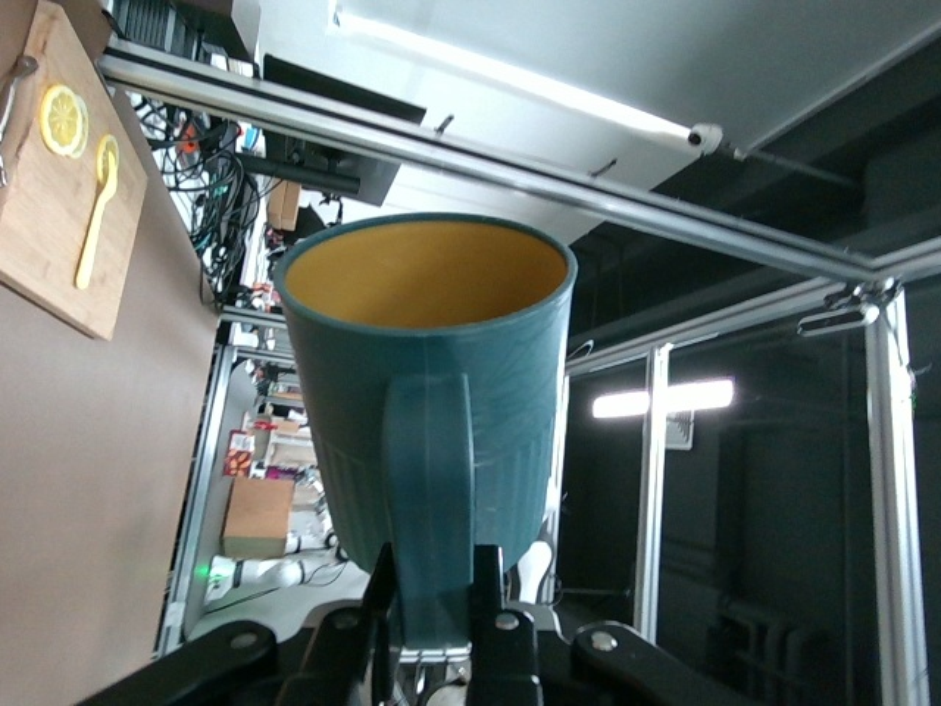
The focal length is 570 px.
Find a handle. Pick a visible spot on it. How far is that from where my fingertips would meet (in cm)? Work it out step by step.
Where the fingertips would meet: at (439, 574), depth ≈ 16.4 cm
Handle: at (427, 425), depth ≈ 10.9 cm
Forward = object depth − fingertip depth = 10.9 − 16.4 = -5.5 cm
Right of the fingertips ≈ 0.1 cm
Down from the fingertips ≈ -5.0 cm
Total distance = √(forward² + right² + down²) = √((-5.5)² + 0.1² + (-5.0)²) = 7.4 cm
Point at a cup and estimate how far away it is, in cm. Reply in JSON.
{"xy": [427, 316], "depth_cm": 19.0}
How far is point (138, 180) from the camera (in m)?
0.75
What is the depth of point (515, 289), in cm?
17.8
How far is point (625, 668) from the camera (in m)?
0.10
